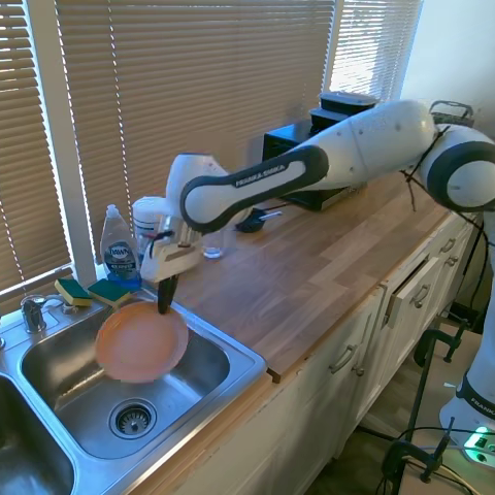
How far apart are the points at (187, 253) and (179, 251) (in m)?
0.04
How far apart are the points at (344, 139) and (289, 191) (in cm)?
12.0
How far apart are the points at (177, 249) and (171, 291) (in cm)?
10.8
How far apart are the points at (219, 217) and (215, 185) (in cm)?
5.5
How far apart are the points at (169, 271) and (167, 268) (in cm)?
1.5
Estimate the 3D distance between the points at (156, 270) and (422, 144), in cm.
50.0
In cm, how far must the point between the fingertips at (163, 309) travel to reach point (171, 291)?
5.1
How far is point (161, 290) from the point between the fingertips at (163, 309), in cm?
5.3
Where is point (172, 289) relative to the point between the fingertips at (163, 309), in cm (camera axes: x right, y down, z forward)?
2.1, -4.8, -1.7
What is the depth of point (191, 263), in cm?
94.6
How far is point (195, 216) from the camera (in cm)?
72.2
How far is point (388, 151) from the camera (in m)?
0.65
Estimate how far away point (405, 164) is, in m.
0.69
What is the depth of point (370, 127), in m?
0.66
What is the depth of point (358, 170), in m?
0.68
